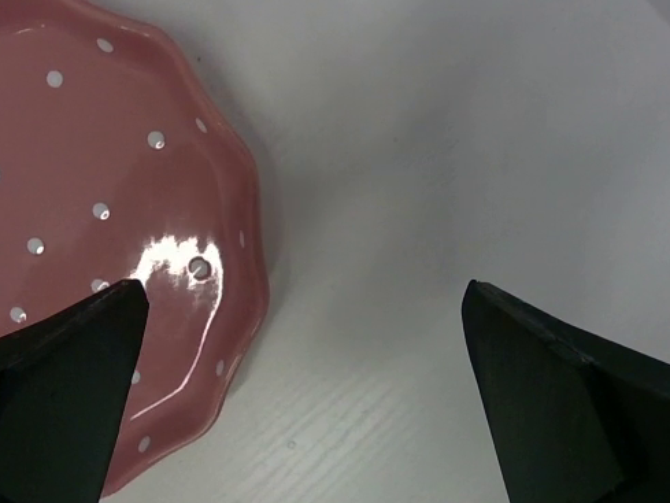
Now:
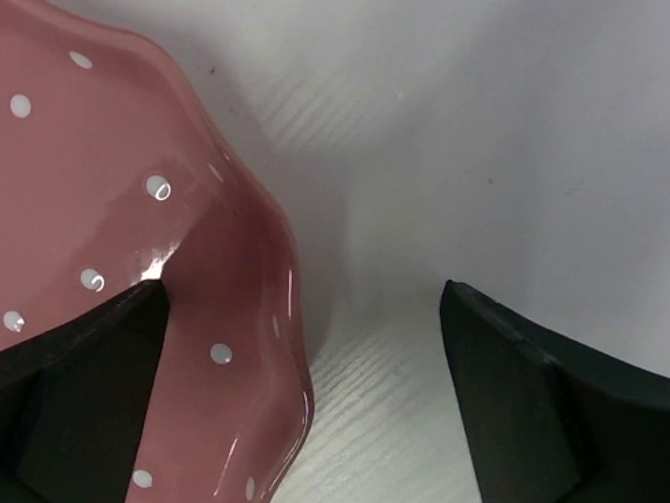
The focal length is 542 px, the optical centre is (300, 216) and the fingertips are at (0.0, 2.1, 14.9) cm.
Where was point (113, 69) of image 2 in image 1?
[129, 54]
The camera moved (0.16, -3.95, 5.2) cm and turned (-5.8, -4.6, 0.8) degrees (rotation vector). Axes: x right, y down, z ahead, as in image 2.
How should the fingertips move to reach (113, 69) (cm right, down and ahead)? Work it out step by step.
Match in image 1: (129, 54)
Lens distortion: small
With the camera's turn undone = (129, 54) rotated by (5.8, 4.6, -0.8) degrees = (168, -1)
Parallax in y = -1 - 69 = -70 px
Pixels from centre = -1 - 216 = -217 px
Depth = (focal length * move down - pixels from centre * move ahead) / parallax = (542 * (-3.95) - (-217) * 5.2) / (-70) = (-2140.9 - (-1128.4)) / (-70) = -1012.5 / (-70) = 14.5 cm
Right of the camera = (x - centre x) * depth / focal length = (113 - 300) * 14.5 / 542 = -5.0 cm
Down from the camera = (y - centre y) * depth / focal length = (69 - 216) * 14.5 / 542 = -3.9 cm
From the fingertips = (right, down, depth) - fingertips = (-5.0, -3.9, 14.5) - (0.0, 2.1, 14.9) = (-5.0, -6.0, -0.4) cm
Between the fingers? no
